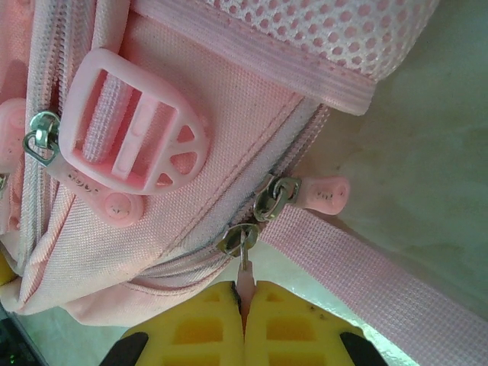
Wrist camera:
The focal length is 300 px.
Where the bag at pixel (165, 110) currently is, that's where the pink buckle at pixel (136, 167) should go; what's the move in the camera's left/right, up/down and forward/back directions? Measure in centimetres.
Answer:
right: 1.0 cm / up: 1.3 cm / back: 0.9 cm
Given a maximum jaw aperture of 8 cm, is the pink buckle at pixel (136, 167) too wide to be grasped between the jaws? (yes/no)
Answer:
no
